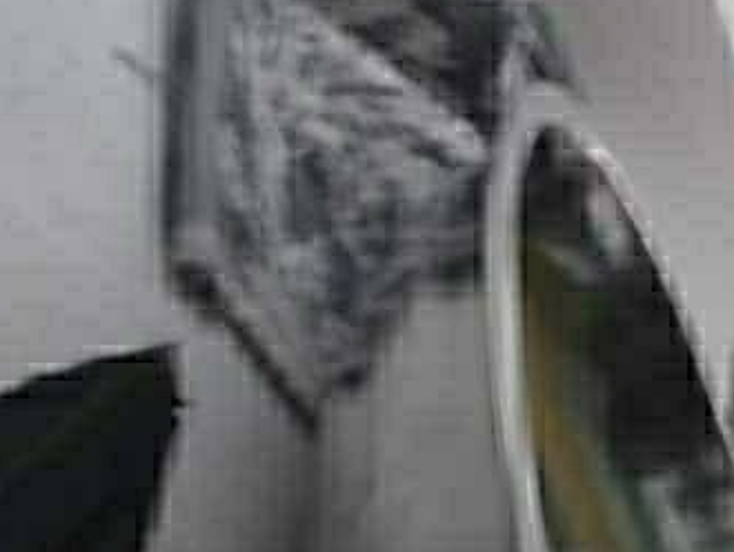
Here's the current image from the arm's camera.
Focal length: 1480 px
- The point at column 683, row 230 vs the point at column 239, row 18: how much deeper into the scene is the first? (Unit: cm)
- Close to 27.7 cm.
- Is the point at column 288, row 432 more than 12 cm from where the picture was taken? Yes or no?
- yes
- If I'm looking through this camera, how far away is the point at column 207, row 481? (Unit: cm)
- Depth: 25.1 cm.
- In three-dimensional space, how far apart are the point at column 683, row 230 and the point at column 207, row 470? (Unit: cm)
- 38.5 cm or so.
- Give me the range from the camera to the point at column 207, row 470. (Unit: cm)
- Roughly 25.2 cm.
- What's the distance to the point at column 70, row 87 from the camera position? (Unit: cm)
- It's 25.5 cm away.
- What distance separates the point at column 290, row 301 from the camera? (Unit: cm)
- That's 30.2 cm.
